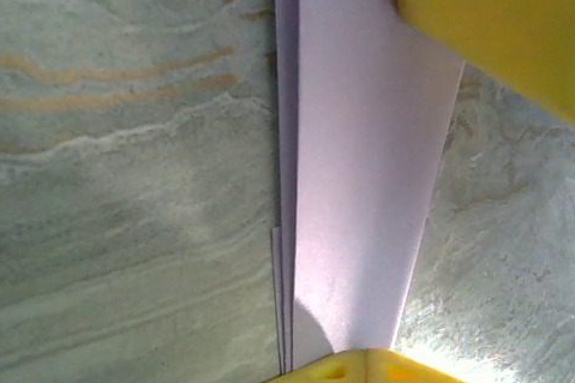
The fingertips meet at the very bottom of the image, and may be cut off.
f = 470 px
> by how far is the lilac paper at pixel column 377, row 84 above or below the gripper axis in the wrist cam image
up: 5.4 cm
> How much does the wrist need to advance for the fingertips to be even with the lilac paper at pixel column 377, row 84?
1.4 cm
